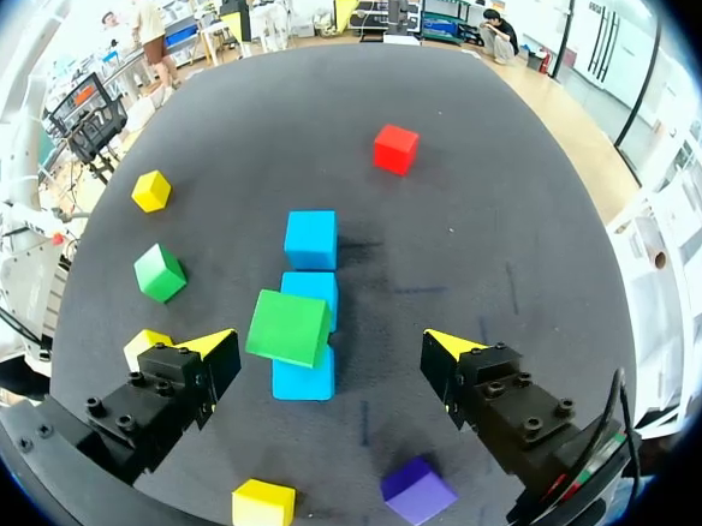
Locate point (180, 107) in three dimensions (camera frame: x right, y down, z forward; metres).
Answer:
(-0.302, -0.273, 0.313)

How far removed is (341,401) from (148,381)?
0.11 metres

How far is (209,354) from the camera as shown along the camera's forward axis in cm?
7.6

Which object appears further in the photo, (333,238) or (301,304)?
(333,238)

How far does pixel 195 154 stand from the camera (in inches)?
9.59

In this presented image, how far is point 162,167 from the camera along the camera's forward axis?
0.24 meters

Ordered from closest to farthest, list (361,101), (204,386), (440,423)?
(204,386) < (440,423) < (361,101)

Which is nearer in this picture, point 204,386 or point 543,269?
point 204,386

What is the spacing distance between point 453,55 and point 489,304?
1.691 ft

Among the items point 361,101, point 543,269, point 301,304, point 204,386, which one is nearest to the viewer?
point 204,386

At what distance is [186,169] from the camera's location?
9.12 inches

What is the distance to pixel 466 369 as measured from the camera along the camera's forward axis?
68 millimetres

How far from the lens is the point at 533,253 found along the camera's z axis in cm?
17.6

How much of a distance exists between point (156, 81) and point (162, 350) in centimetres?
389.3

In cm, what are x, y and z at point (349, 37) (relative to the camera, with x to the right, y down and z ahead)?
(1.9, -292.1, 233.5)

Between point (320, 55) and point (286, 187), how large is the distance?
35.4cm

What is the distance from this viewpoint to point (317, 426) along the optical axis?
5.19 inches

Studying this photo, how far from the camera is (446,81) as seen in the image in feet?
0.99

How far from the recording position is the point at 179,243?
190 mm

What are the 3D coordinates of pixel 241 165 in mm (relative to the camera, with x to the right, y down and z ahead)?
(-111, -99, 227)

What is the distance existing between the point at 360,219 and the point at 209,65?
391.3 cm

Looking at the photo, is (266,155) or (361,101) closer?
(266,155)

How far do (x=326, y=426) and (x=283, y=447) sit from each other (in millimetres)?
32
